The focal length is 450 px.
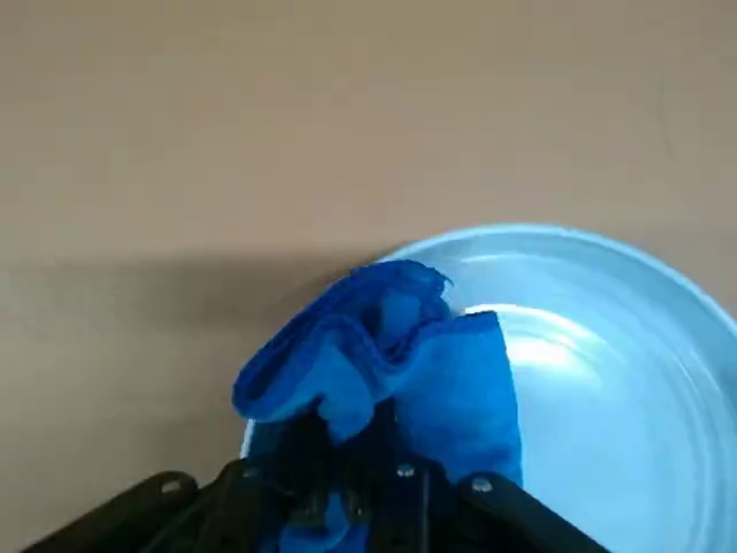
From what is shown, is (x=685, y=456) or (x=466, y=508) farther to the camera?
(x=685, y=456)

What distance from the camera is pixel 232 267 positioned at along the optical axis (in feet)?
0.58

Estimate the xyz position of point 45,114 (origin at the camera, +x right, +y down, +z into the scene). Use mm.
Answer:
(-131, -67, 177)

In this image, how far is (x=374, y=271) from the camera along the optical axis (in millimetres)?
146

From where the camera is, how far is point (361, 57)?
178 mm

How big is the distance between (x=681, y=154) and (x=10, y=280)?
275 mm

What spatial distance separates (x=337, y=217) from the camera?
0.585ft

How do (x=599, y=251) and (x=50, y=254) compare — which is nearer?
(x=599, y=251)

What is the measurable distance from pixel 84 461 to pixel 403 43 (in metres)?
0.21

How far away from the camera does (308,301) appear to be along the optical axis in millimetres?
178

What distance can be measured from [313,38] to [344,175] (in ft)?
0.19

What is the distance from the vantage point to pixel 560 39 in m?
0.18

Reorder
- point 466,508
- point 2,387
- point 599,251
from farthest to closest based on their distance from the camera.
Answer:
point 2,387, point 599,251, point 466,508

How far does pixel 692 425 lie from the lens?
0.549 ft

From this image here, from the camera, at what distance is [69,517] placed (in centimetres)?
17.7

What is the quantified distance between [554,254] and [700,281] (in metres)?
0.07

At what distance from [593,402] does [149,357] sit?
176 mm

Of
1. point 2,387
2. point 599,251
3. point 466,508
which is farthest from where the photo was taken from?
point 2,387

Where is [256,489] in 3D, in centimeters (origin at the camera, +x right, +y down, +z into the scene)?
(-2.4, 4.2, 9.0)

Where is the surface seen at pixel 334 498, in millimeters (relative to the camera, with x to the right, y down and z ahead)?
(-10, 55, 113)

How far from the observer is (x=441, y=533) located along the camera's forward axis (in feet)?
0.30

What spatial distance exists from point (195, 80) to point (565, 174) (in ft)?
0.51
